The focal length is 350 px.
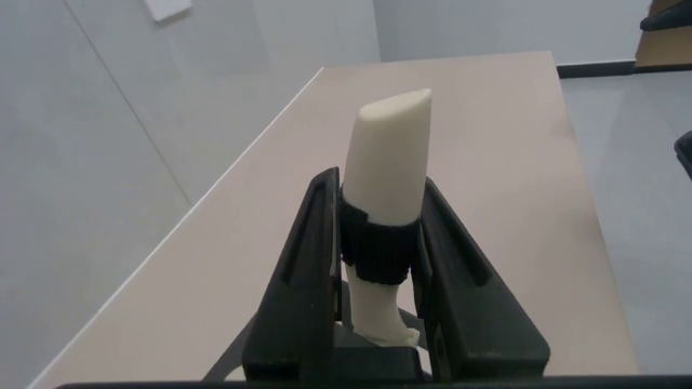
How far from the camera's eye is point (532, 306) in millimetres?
372

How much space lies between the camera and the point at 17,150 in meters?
0.376

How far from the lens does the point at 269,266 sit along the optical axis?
488 mm

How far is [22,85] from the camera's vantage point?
37.4 cm

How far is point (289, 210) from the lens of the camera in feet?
1.903

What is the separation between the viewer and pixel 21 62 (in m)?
0.372
